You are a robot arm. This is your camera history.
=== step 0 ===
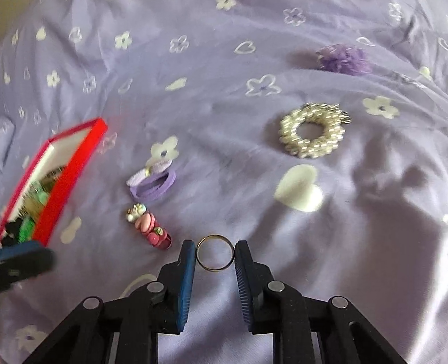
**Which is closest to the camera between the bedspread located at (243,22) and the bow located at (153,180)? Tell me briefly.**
The bow is nearer.

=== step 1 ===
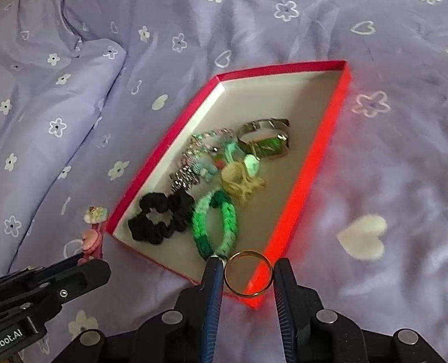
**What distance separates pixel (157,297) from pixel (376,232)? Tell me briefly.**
They're about 7.9 inches apart.

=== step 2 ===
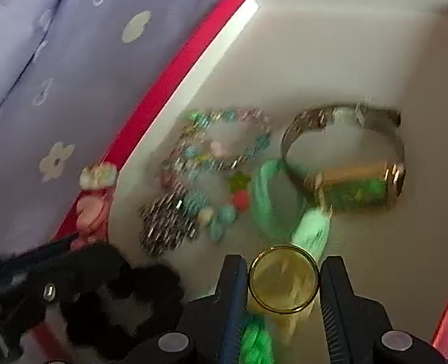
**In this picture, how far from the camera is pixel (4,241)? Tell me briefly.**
Pixel (4,241) sits about 12.3 inches away.

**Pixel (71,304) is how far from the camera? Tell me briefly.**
Around 8.3 inches.

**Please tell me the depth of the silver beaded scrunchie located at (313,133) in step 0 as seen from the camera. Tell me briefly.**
That's 7.0 inches.

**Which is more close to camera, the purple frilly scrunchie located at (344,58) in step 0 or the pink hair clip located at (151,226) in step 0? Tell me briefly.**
That's the pink hair clip.

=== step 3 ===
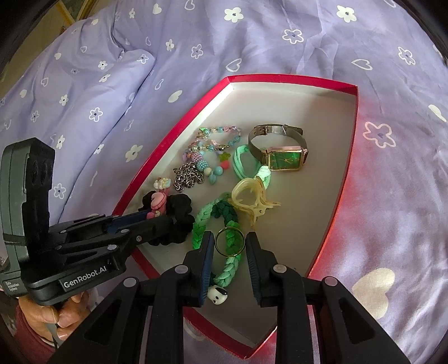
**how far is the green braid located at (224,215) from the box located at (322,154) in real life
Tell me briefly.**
Just about 4.3 inches.

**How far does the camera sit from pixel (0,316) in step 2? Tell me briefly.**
The camera is 4.5 inches from pixel (0,316) in step 2.

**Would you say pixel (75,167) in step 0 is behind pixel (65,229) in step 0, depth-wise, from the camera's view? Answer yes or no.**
Yes.

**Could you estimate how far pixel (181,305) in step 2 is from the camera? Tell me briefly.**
That's 7.0 inches.

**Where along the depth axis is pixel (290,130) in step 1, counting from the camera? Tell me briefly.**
Roughly 11.4 inches.

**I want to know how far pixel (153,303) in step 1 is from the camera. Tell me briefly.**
The camera is 9.2 inches from pixel (153,303) in step 1.

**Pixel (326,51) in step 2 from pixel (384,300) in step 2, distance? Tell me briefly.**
I get 6.2 inches.

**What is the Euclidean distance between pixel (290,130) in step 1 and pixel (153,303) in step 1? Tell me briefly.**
My estimate is 9.0 inches.

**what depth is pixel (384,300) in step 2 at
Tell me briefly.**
I'd estimate 5.5 inches.

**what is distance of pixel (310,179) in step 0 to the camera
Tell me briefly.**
It's roughly 6.0 inches from the lens.

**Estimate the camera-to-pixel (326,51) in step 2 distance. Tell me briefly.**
Around 9.1 inches.

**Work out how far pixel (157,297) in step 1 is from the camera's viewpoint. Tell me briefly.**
Close to 9.4 inches.

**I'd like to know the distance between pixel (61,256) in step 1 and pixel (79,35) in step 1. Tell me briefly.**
Estimated: 27.9 inches.

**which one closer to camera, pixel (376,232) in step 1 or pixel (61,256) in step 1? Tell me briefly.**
Should be pixel (376,232) in step 1.

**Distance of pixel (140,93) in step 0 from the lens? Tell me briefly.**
It's roughly 13.3 inches from the lens.

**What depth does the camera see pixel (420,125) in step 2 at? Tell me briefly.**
Its depth is about 6.7 inches.

